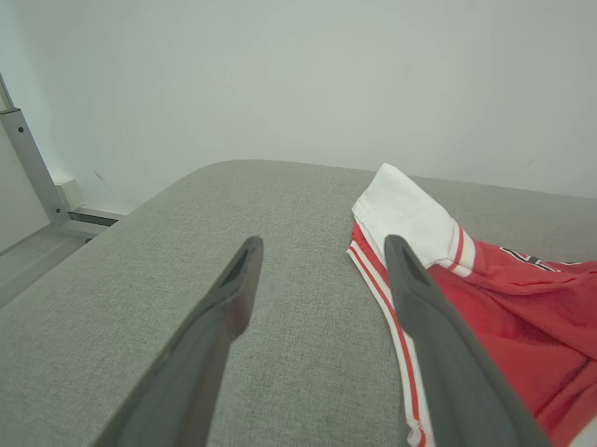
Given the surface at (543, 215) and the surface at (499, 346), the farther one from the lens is the surface at (543, 215).
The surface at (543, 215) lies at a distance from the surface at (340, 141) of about 40.3 cm.
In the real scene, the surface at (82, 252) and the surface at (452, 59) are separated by 63.4 cm, point to point.
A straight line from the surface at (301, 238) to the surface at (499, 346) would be 19.3 cm long.
